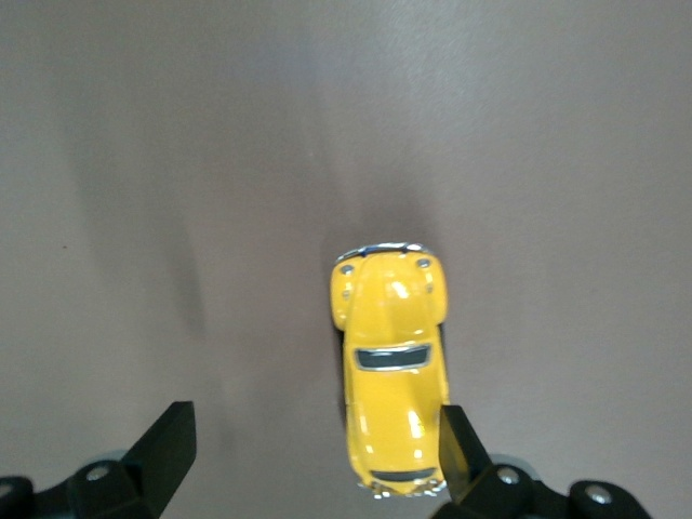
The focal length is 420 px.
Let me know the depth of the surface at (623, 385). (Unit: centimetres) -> About 18.4 centimetres
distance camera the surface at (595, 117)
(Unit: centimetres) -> About 17.2 centimetres
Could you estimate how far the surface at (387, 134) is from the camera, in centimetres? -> About 17.7 centimetres
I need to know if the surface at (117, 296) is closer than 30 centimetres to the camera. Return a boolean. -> True
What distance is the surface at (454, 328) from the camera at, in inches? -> About 7.3 inches
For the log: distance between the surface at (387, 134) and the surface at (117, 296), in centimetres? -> About 14.2 centimetres
